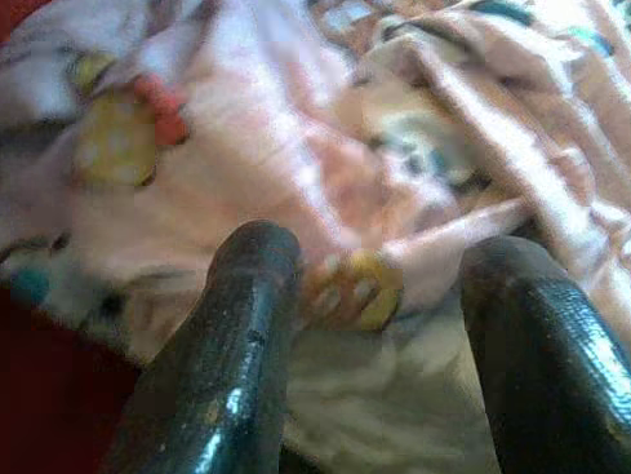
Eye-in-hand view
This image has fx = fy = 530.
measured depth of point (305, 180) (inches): 12.5
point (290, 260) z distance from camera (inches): 3.6
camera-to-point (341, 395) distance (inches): 15.0
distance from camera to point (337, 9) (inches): 22.3
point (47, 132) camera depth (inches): 14.2
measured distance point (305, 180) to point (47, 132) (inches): 7.3
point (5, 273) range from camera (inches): 13.5
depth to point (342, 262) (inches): 11.5
